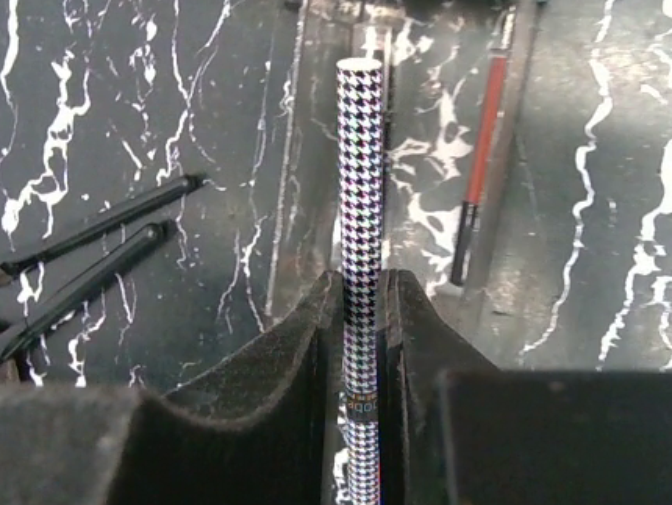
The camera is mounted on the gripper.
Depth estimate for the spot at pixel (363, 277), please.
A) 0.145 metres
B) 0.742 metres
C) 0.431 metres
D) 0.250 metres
A)

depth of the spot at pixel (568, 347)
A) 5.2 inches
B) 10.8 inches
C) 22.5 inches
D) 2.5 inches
B)

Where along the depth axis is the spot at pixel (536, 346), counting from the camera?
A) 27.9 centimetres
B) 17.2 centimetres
A)

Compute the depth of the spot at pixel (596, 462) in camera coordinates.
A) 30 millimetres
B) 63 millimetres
A)

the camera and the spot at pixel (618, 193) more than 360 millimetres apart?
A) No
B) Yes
A)

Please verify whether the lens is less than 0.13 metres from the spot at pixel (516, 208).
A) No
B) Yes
A)

